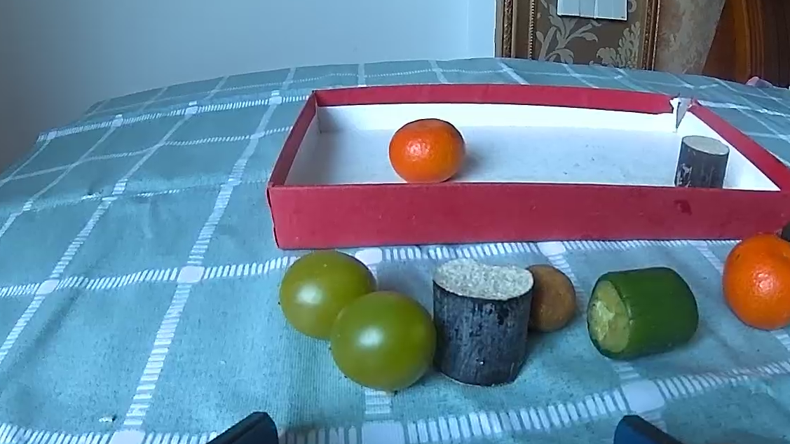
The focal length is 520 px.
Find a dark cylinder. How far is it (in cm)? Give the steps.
Pixel: (483, 303)
Opposite edges: (473, 384), (484, 264)
Apparent size = sqrt((484 - 473)^2 + (384 - 264)^2) = 121 px
Actual size ≈ 4.2 cm
Distance = focal length * actual size / apparent size = 520 * 4.2 / 121 = 18.0 cm
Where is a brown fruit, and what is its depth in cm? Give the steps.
Pixel: (553, 294)
Opposite edges: (551, 266), (553, 331)
Apparent size = sqrt((553 - 551)^2 + (331 - 266)^2) = 65 px
Actual size ≈ 2.5 cm
Distance = focal length * actual size / apparent size = 520 * 2.5 / 65 = 20.0 cm
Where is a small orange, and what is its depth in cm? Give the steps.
Pixel: (428, 148)
Opposite edges: (389, 150), (464, 150)
Apparent size = 464 - 389 = 75 px
Actual size ≈ 4.4 cm
Distance = focal length * actual size / apparent size = 520 * 4.4 / 75 = 30.5 cm
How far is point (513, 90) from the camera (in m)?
0.397
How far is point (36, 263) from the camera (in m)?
0.241
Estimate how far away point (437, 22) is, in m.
0.871
